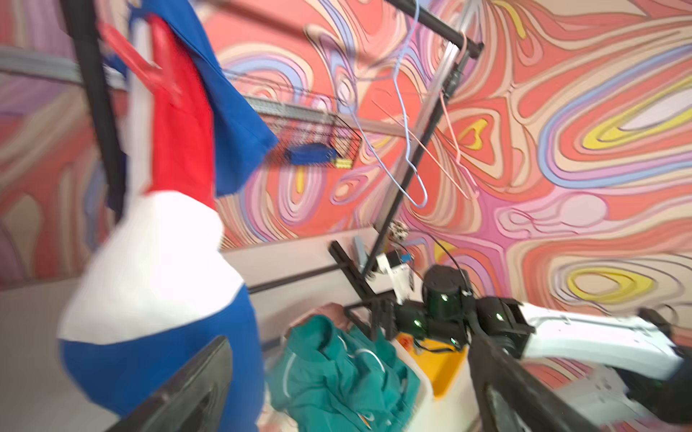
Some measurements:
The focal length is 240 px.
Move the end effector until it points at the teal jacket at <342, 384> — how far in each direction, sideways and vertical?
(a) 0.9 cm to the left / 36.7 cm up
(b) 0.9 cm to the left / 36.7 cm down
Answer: b
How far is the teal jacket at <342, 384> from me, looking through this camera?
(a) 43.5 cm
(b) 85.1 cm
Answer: a
